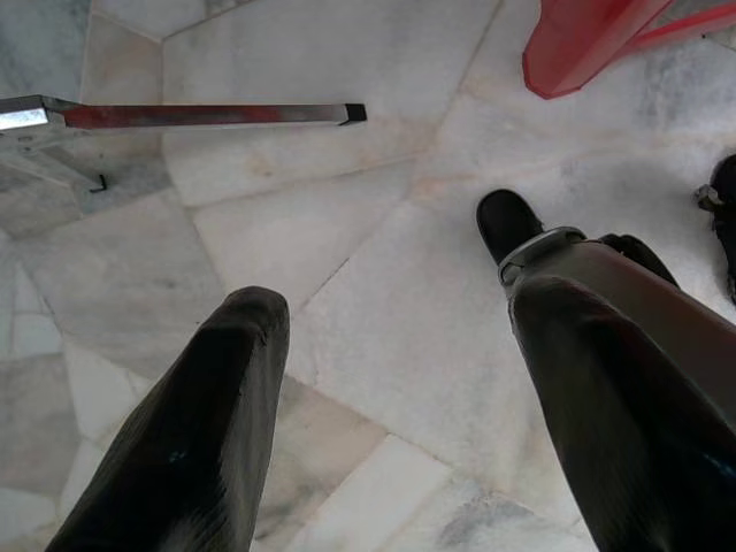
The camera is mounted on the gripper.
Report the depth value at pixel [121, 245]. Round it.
approx. 0.71 m
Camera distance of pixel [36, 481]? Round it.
approx. 0.86 m
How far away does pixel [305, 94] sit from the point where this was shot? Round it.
approx. 0.62 m
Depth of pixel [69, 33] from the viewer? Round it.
approx. 0.66 m
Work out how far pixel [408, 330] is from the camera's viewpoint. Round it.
approx. 0.66 m
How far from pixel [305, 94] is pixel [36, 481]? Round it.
approx. 0.86 m
